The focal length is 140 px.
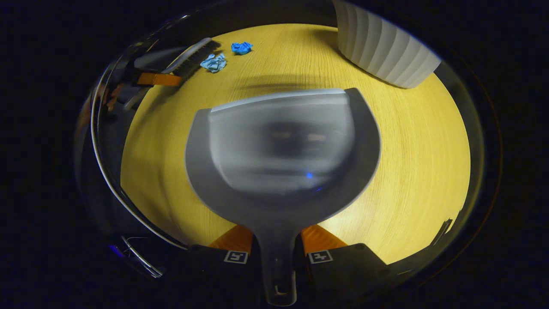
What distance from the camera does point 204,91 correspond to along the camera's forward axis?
0.186m

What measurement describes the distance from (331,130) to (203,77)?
252 millimetres

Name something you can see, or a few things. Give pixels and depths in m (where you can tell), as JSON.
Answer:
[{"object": "grey dustpan", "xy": [283, 149], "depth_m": 0.148}, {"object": "white ribbed garbage bin", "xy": [381, 47]}]

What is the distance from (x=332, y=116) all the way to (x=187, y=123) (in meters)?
0.211

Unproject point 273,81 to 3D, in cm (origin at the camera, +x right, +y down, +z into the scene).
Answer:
(-0.2, -12.0, 16.2)

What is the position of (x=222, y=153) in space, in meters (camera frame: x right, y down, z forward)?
(-0.064, -0.006, 0.160)

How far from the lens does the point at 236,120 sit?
6.26 inches

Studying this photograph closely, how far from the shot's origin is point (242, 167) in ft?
0.503

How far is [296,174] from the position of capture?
5.60 inches

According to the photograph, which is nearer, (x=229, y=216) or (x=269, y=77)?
(x=229, y=216)

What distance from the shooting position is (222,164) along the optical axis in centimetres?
15.7

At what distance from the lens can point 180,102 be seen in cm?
19.6

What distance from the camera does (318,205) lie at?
0.396 ft

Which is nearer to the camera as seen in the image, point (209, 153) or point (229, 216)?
point (229, 216)

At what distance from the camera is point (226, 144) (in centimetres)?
16.1

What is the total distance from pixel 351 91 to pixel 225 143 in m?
0.173

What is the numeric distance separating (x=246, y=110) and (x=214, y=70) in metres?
0.142
